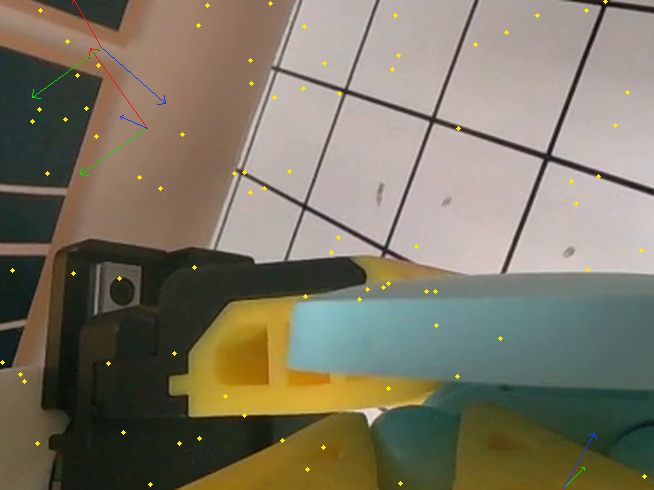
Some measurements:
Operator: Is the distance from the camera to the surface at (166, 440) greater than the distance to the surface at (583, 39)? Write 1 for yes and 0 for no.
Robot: 0
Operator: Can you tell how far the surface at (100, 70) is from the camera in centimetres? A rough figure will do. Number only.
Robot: 62
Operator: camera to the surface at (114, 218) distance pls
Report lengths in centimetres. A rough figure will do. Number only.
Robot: 67
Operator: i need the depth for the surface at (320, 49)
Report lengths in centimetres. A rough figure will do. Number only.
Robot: 59
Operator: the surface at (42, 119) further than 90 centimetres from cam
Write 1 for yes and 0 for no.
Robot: 0
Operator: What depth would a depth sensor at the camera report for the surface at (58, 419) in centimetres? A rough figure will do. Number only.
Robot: 15
